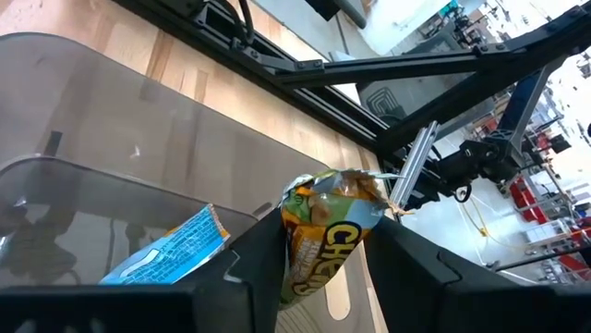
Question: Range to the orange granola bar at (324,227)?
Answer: Roughly 3.1 inches from the viewpoint.

